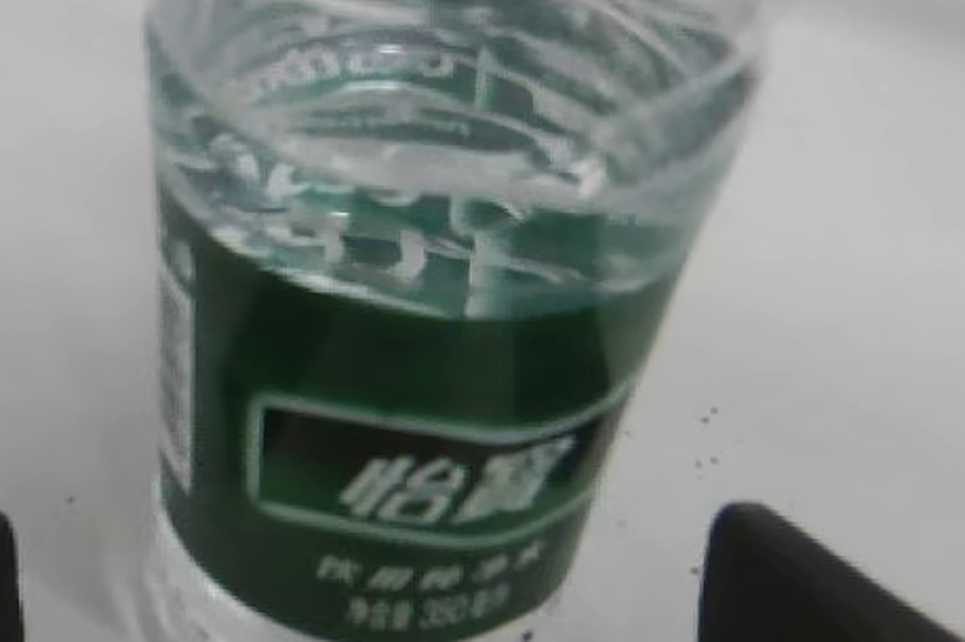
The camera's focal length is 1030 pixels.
Prompt: How would the gripper need to translate, in its own coordinates, for its tips to touch the bottle? Give it in cm. Answer in JSON. Use signs: + is right and up and forward.
Response: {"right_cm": 0.1, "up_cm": 2.0, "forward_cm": -1.1}

